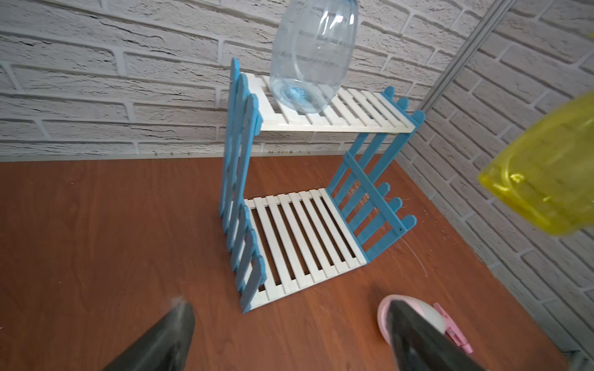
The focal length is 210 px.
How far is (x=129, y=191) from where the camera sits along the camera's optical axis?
42.3 cm

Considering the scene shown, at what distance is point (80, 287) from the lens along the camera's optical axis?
12.19 inches

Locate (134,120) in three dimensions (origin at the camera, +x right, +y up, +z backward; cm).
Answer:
(-34.1, 14.4, -45.2)

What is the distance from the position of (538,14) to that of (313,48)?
0.73 m

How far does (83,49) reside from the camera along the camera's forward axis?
344 millimetres

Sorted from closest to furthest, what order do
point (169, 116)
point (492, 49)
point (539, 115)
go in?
point (169, 116)
point (539, 115)
point (492, 49)

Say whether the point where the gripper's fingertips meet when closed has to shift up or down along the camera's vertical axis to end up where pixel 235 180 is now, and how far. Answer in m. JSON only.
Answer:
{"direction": "up", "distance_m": 0.066}

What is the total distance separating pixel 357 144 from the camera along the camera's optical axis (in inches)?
18.23

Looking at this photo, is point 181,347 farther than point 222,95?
No

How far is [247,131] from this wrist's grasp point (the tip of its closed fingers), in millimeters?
181

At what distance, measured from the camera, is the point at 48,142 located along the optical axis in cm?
41.6

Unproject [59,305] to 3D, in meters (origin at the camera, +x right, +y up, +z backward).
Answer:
(-0.326, -0.149, -0.290)

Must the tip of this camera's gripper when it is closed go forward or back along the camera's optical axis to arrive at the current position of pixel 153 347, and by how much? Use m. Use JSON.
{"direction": "back", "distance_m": 0.026}

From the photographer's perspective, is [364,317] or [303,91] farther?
[364,317]

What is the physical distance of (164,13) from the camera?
1.155 ft

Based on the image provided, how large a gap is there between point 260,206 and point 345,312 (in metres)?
0.27

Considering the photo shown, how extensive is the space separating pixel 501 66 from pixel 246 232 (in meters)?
0.81

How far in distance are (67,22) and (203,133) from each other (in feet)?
0.87

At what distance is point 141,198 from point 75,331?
219mm

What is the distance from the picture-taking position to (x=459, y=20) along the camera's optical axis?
577 millimetres

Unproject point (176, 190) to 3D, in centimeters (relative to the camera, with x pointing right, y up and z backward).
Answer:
(-25.3, 0.2, -45.6)

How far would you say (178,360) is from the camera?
84 mm

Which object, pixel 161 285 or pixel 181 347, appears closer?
pixel 181 347

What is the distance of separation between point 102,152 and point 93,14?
0.26m

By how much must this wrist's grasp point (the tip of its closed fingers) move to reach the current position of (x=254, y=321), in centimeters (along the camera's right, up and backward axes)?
(-6.4, -15.5, -25.6)

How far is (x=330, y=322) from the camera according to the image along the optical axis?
0.39 m

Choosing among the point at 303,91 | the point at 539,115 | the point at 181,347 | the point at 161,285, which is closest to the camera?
the point at 181,347
